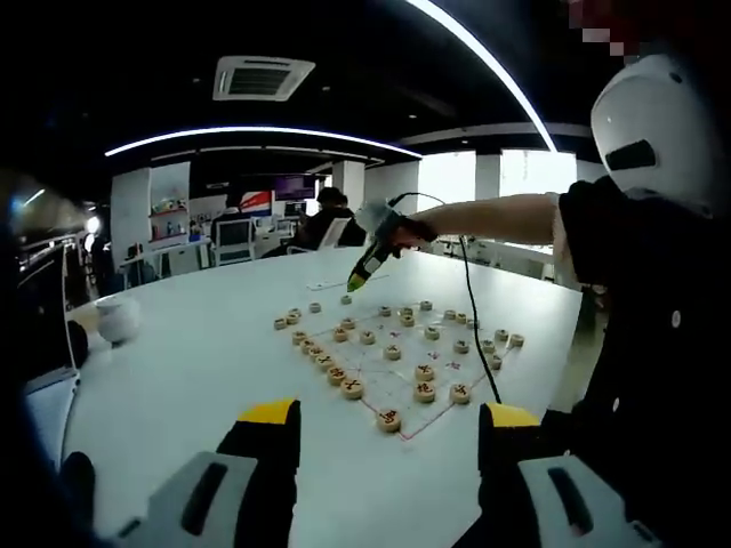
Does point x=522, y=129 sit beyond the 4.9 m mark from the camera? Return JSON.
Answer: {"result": false}
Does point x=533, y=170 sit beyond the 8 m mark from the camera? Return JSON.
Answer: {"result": false}
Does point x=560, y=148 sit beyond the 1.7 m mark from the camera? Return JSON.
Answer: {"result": true}
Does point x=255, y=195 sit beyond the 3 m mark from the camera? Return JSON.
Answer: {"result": true}
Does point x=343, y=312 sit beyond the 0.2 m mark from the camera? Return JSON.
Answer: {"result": true}
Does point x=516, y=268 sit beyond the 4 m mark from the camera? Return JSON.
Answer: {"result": false}
